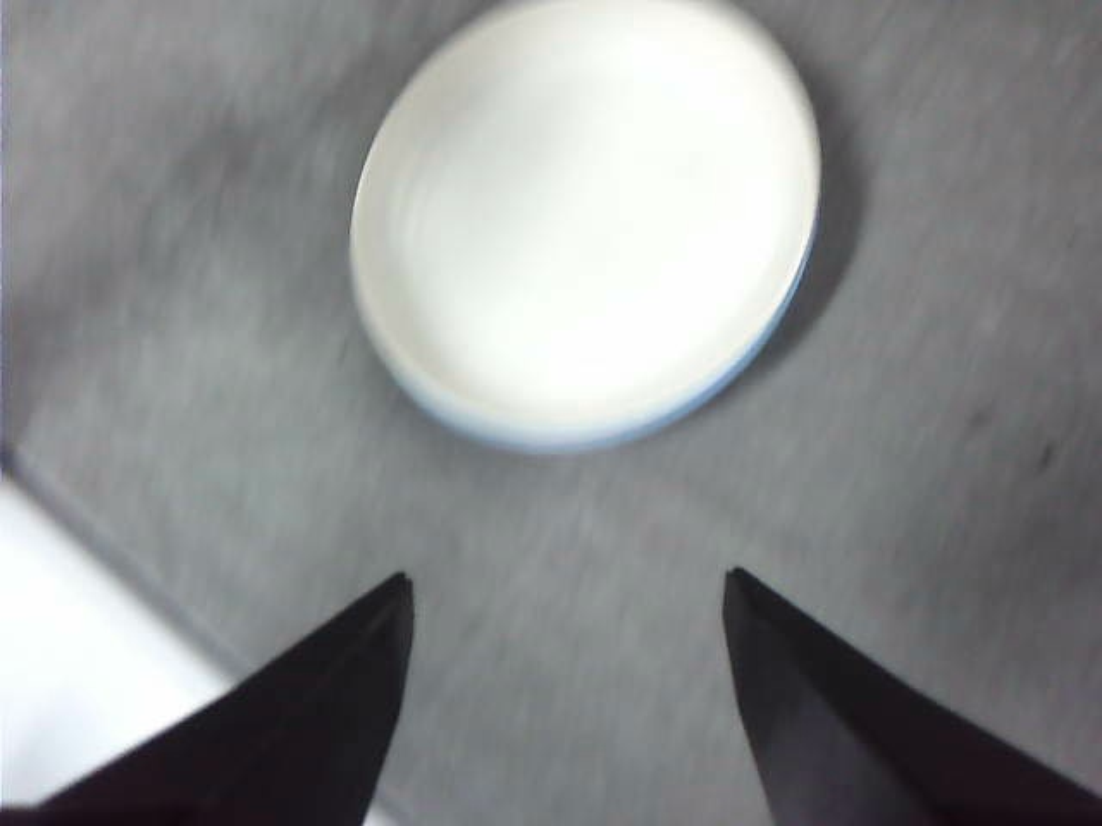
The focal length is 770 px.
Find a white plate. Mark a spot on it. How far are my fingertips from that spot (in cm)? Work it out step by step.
Where the fingertips would meet: at (570, 596), depth ≈ 12.3 cm
White plate: at (582, 214), depth ≈ 34.7 cm
Forward = object depth − fingertip depth = 34.7 − 12.3 = 22.4 cm
Right of the fingertips ≈ 0.7 cm
Down from the fingertips ≈ -11.8 cm
Distance = √(forward² + right² + down²) = √(22.4² + 0.7² + (-11.8)²) = 25.3 cm
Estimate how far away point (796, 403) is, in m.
0.301
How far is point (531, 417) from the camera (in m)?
0.317
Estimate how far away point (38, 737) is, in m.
0.377
